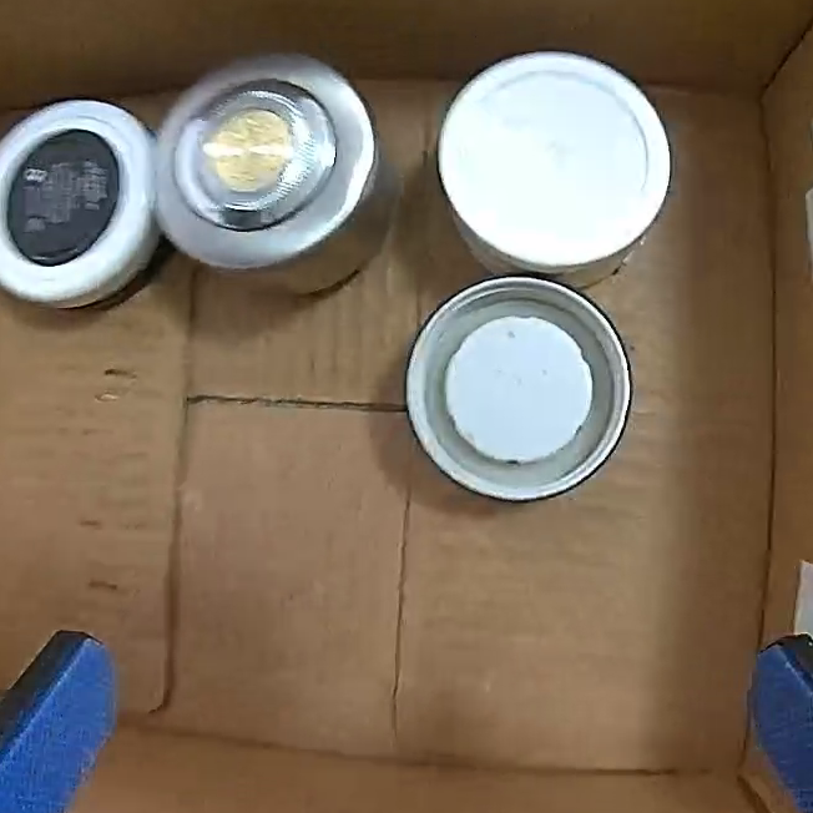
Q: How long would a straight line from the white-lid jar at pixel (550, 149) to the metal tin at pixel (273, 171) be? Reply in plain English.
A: 82 millimeters or so.
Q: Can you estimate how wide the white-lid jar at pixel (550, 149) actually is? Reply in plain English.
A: The white-lid jar at pixel (550, 149): about 70 millimeters.
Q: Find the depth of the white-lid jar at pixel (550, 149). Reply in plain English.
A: It's 216 millimeters away.
